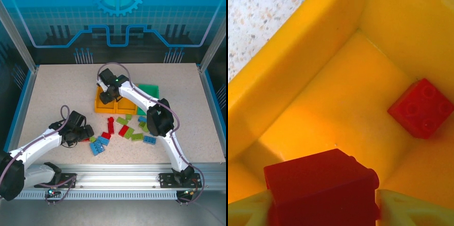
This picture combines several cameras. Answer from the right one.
[INFO] end effector tip to the red brick at (320, 200) distance: 1.8 cm
